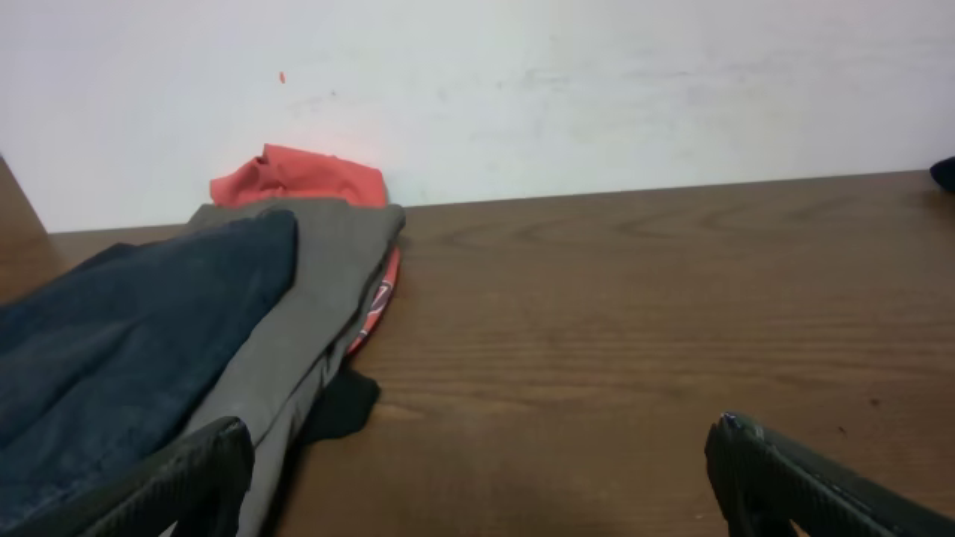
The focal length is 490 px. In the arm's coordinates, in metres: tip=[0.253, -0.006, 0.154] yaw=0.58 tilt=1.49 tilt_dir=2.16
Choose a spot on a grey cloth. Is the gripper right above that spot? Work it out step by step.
Grey cloth: pixel (284, 366)
Where the gripper would land: below the image
Error right in the image ~ -0.132 m
Error up in the image ~ 0.170 m
Image right, in the arm's axes = (cos(yaw), sin(yaw)) = (cos(0.58), sin(0.58)) = (0.836, 0.548)
Image up, in the arm's axes = (-sin(yaw), cos(yaw)) = (-0.548, 0.836)
Move = error right * image right + error up * image up = -0.132 * (0.836, 0.548) + 0.170 * (-0.548, 0.836) = (-0.204, 0.070) m
Goal = tip + move = (0.253, -0.006) + (-0.204, 0.070) = (0.049, 0.064) m
Length of the move = sqrt((-0.204)**2 + 0.070**2) = 0.216 m
Lined up (within 0.02 m)? 0.216 >= 0.02, so no
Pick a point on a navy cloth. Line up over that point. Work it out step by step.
Navy cloth: pixel (121, 340)
Where the gripper would land: below the image
Error right in the image ~ -0.260 m
Error up in the image ~ 0.199 m
Image right, in the arm's axes = (cos(yaw), sin(yaw)) = (cos(0.58), sin(0.58)) = (0.836, 0.548)
Image up, in the arm's axes = (-sin(yaw), cos(yaw)) = (-0.548, 0.836)
Move = error right * image right + error up * image up = -0.260 * (0.836, 0.548) + 0.199 * (-0.548, 0.836) = (-0.326, 0.024) m
Goal = tip + move = (0.253, -0.006) + (-0.326, 0.024) = (-0.073, 0.018) m
Length of the move = sqrt((-0.326)**2 + 0.024**2) = 0.327 m
Lined up before moving (within 0.02 m)? 0.327 >= 0.02, so no
